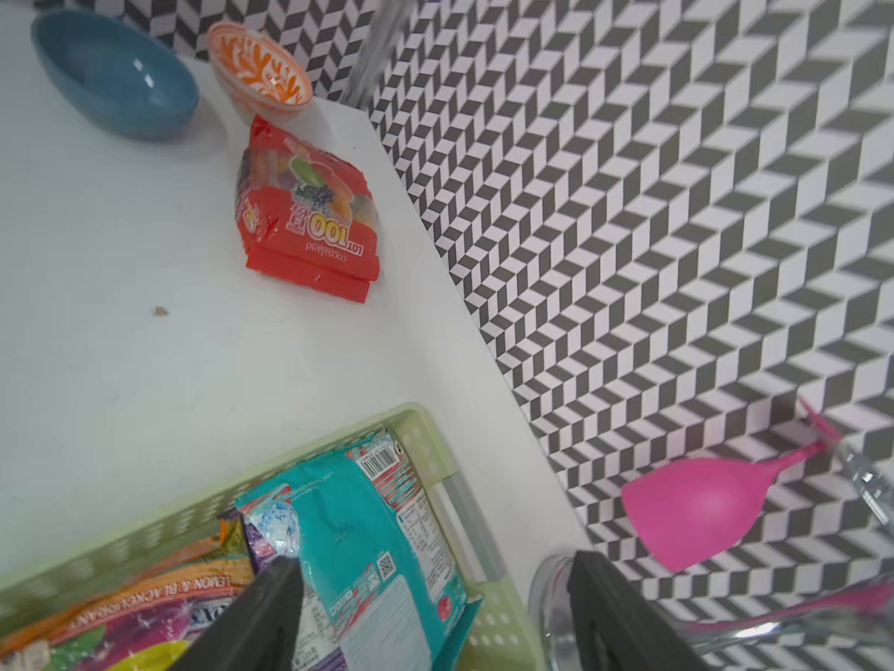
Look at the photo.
To push the red bag at (304, 201) out of the shot without it ever being centred, should the camera turn right or left?
right
With x growing to the right, is centre_x minus the red bag at (304, 201)'s x greater than zero?
yes
